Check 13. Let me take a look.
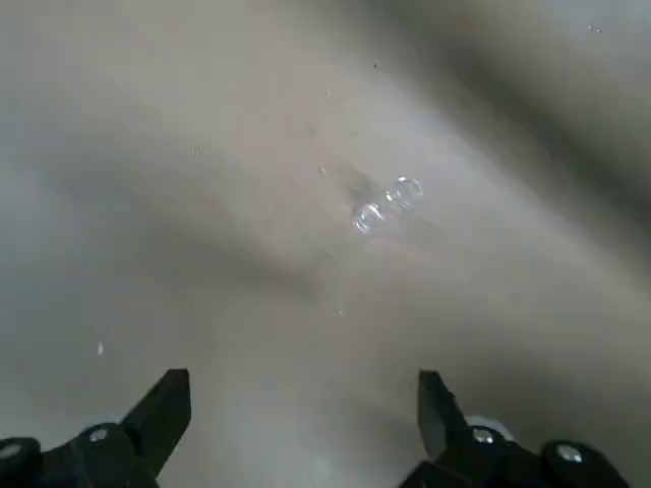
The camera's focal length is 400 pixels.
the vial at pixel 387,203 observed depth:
35.4 cm
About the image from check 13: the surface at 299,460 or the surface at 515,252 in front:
the surface at 299,460
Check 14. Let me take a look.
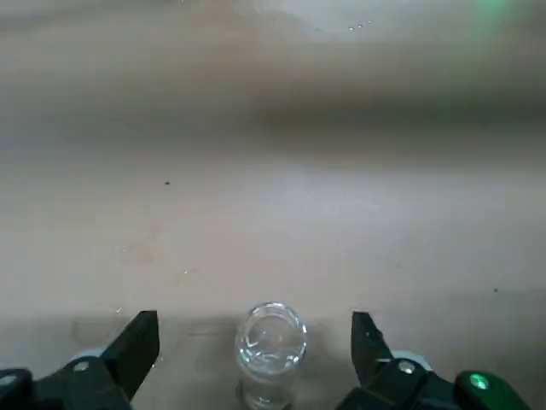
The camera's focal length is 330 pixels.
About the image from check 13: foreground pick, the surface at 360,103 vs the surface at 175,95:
the surface at 175,95
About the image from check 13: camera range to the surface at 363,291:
33.2 cm
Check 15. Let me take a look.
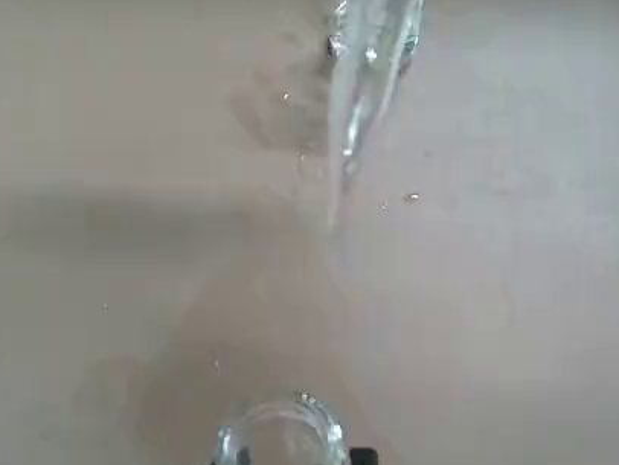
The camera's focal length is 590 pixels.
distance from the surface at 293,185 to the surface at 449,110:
11.1 cm
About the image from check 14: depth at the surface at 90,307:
18.8 cm
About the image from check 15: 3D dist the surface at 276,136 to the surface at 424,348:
15.9 cm
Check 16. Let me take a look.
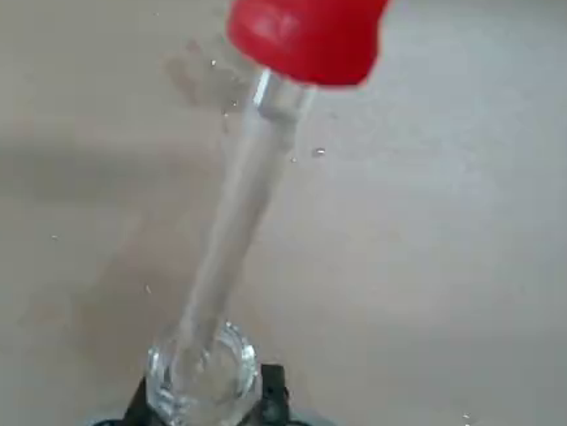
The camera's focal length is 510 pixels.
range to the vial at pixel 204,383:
12.6 cm
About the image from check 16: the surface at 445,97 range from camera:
37.3 cm
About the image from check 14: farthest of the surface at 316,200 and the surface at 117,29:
the surface at 117,29
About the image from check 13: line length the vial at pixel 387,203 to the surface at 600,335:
27.0 cm
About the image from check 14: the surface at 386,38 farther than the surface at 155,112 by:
10.5 cm
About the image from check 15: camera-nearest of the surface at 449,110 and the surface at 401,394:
the surface at 401,394
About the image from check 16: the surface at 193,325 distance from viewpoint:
11.9 cm
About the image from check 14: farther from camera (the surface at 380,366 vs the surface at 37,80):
the surface at 37,80
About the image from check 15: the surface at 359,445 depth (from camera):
26.9 cm
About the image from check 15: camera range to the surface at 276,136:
36.8 cm
